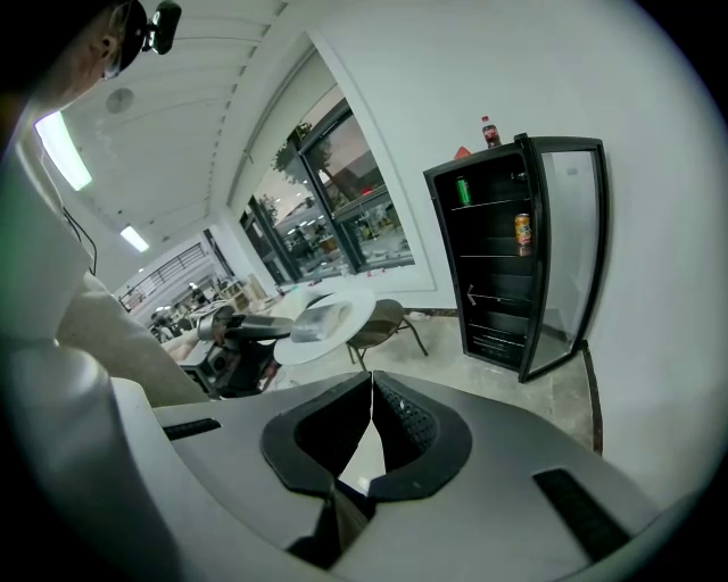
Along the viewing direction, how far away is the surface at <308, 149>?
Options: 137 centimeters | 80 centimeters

137 centimeters

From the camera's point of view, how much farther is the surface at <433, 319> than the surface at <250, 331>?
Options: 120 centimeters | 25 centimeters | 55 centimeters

120 centimeters

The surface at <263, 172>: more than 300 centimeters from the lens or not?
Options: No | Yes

No

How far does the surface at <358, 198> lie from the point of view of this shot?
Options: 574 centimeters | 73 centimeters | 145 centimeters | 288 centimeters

145 centimeters

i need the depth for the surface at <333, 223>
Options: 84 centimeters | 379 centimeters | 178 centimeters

178 centimeters

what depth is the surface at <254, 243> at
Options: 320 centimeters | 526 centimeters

320 centimeters

